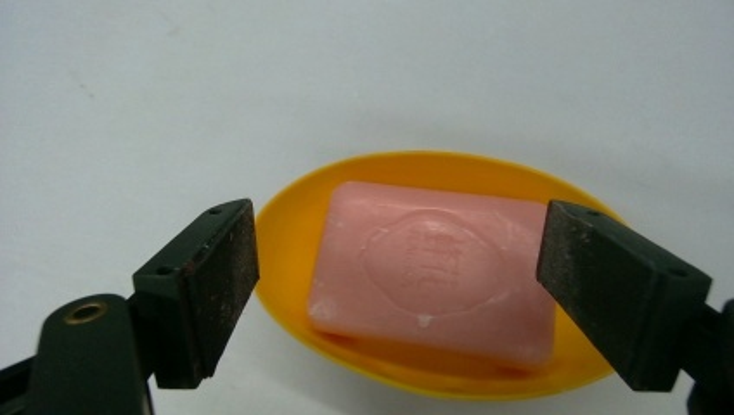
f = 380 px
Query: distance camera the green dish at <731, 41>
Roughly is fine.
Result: I don't see the green dish anywhere in the frame.
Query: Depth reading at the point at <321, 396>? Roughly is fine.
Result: It's roughly 16 cm from the lens.
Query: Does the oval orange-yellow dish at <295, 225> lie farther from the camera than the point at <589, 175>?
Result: no
